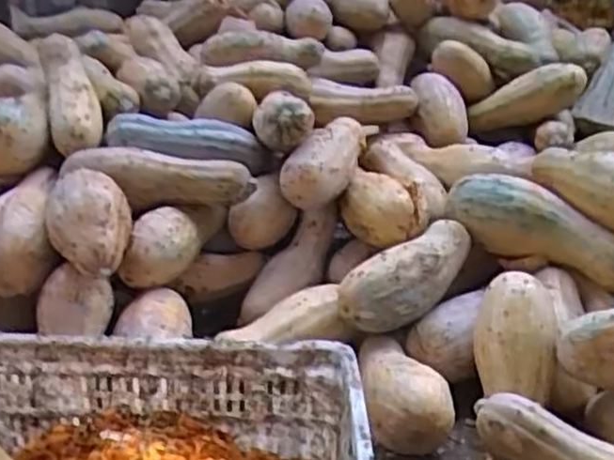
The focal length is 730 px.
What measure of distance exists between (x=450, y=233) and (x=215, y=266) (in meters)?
0.41

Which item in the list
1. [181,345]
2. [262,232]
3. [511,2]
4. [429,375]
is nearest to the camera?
[181,345]

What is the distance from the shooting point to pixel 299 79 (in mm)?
1342

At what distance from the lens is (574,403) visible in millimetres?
1101

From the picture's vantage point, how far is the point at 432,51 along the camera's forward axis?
1.55 meters

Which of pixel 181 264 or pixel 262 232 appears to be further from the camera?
pixel 262 232

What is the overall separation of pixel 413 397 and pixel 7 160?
28.30 inches

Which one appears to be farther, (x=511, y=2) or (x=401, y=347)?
(x=511, y=2)

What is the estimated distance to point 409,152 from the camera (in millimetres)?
1457

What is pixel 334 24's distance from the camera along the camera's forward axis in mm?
1518

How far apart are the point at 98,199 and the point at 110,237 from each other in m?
0.06

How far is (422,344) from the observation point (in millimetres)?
1155

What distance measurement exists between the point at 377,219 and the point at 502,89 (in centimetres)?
48.0

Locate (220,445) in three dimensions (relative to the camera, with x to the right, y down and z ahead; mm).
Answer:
(-106, 265, 891)

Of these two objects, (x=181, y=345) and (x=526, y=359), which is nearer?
(x=181, y=345)

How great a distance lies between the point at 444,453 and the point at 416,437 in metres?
0.09

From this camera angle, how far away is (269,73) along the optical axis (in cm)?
136.5

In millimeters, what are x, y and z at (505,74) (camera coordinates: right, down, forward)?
(414, -325, 1536)

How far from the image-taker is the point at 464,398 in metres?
1.16

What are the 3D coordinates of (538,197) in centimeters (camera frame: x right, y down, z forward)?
(37.7, -5.3, 120.2)

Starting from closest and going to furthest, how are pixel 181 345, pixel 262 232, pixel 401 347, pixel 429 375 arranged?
pixel 181 345, pixel 429 375, pixel 401 347, pixel 262 232

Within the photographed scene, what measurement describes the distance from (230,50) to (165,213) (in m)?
0.35

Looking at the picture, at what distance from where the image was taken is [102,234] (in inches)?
40.28
